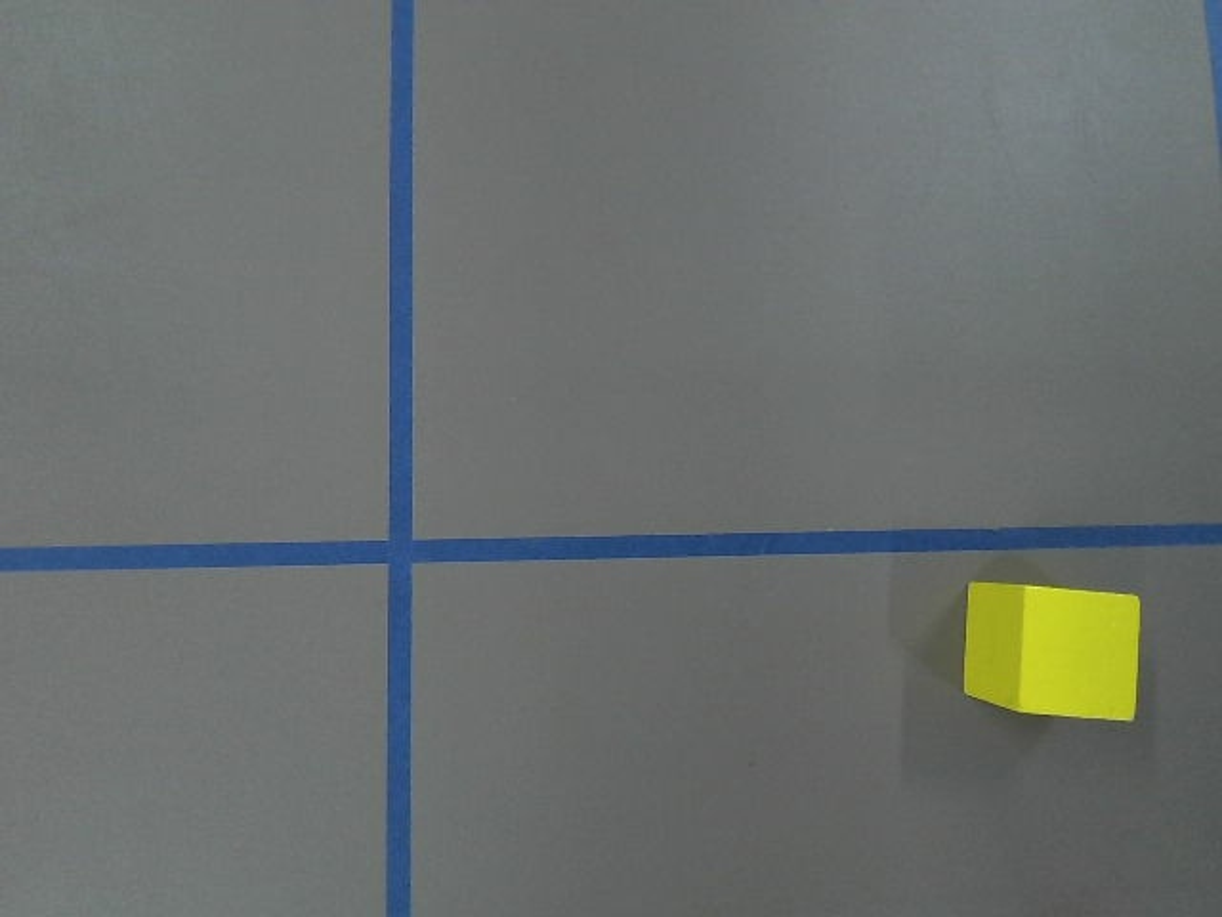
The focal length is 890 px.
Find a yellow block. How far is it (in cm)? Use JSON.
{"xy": [1051, 650], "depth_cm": 35.5}
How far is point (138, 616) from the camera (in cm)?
37.4
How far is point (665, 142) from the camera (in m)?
0.41
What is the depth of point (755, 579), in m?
0.40
